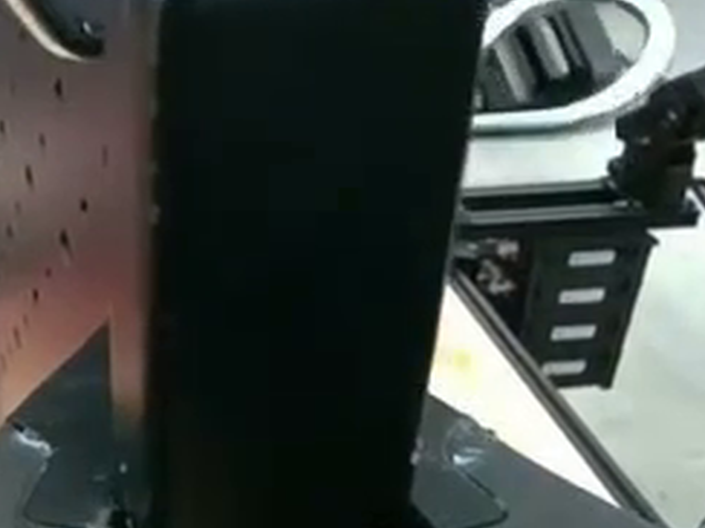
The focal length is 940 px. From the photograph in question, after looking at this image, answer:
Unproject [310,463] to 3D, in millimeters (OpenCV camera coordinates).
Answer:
(-3, 14, 66)

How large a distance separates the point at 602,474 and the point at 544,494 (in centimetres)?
54.1

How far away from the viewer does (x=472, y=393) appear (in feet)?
2.094

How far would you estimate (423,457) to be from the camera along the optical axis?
0.072 meters

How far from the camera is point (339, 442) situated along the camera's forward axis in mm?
66

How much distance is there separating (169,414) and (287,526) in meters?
0.013

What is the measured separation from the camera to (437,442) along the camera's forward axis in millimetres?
75

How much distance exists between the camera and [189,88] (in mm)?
53

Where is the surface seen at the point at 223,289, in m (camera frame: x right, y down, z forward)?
(-0.008, 0.002, 0.060)

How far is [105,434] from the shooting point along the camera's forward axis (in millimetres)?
70

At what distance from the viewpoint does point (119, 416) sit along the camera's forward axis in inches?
2.70

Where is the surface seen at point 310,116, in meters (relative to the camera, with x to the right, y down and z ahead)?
(-0.003, -0.009, 0.057)

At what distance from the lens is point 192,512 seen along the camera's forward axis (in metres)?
0.065

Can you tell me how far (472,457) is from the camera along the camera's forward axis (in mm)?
73
